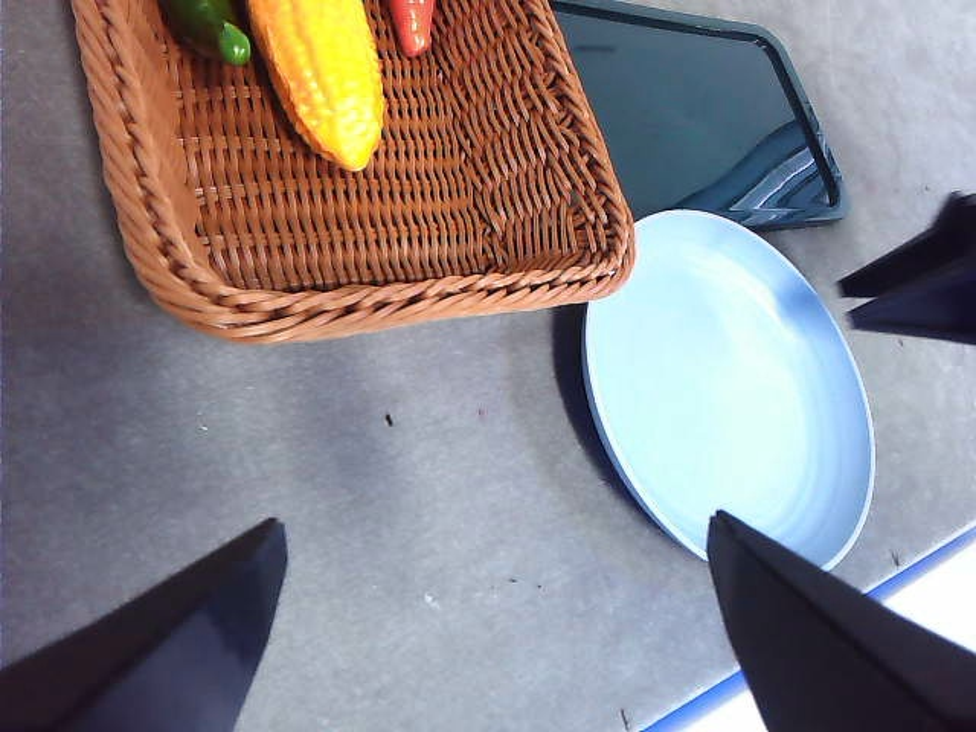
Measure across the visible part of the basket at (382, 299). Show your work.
Real span ≈ 19.8 cm
Edge pixels: (102, 171), (615, 171)
Span in the image = 615 - 102 = 513 px
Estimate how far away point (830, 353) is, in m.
0.43
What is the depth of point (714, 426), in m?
0.38
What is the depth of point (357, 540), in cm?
26.6
